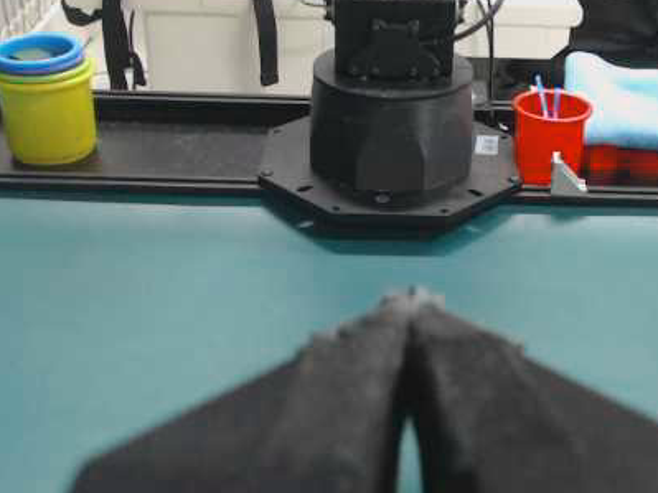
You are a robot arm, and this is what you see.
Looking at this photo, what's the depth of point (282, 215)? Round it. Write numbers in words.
Eighty-three centimetres
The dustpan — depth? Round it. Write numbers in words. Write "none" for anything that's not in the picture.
none
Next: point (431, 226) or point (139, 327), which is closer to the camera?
Point (139, 327)
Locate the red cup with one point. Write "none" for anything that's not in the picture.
(551, 134)
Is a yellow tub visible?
Yes
